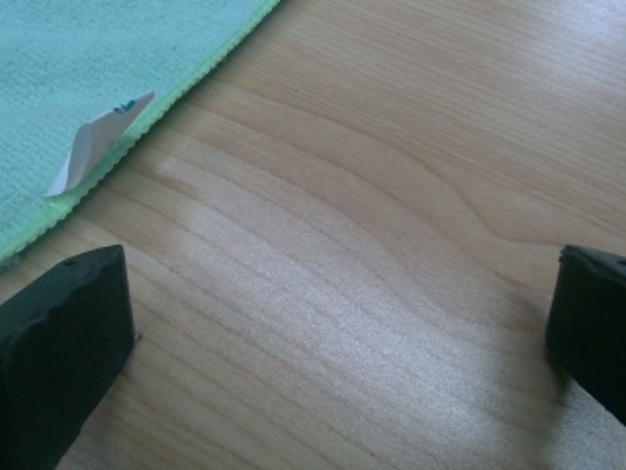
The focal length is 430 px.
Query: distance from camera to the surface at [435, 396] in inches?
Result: The camera's distance to the surface at [435, 396] comes out to 3.6 inches.
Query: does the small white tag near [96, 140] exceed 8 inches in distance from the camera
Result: No
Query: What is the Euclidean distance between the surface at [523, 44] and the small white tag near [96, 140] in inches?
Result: The surface at [523, 44] and the small white tag near [96, 140] are 5.2 inches apart.
